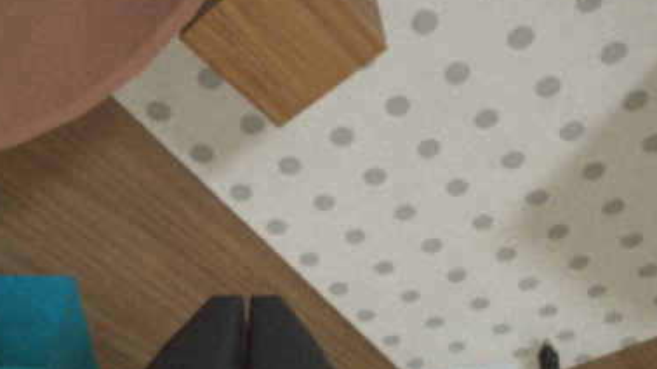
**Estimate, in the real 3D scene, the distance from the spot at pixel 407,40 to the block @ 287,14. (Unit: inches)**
1.9 in.

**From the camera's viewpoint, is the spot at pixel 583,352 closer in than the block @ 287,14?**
No.

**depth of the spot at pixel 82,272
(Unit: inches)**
8.8 in.

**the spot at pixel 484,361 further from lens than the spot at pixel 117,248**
Yes.

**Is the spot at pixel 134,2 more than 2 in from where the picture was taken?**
Yes.

